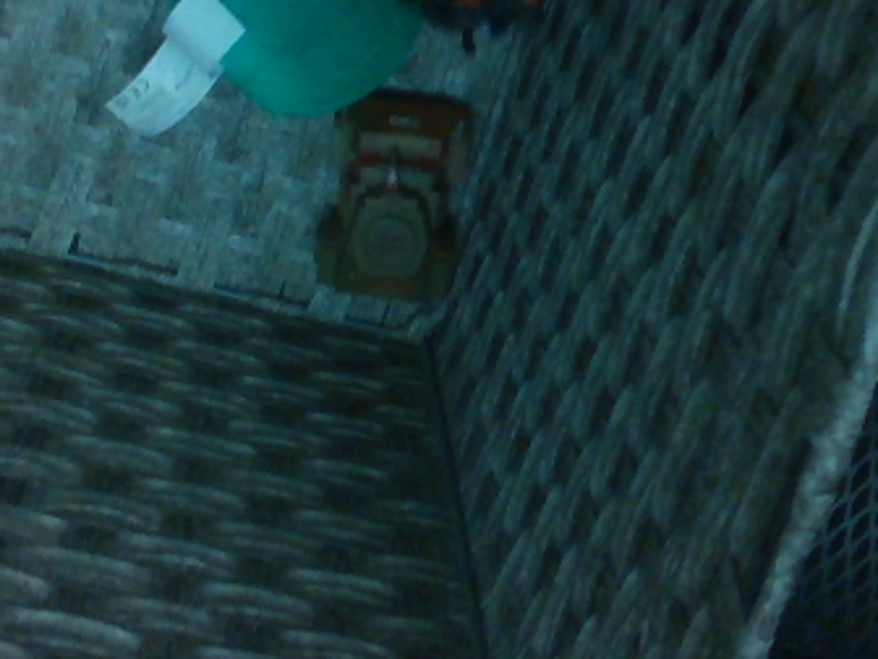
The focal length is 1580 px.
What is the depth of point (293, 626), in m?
0.467
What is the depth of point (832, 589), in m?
0.706
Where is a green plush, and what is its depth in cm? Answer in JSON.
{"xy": [330, 24], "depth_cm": 52.5}
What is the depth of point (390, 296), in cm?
58.3
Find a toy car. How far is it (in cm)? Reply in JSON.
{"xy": [388, 231], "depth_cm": 56.9}
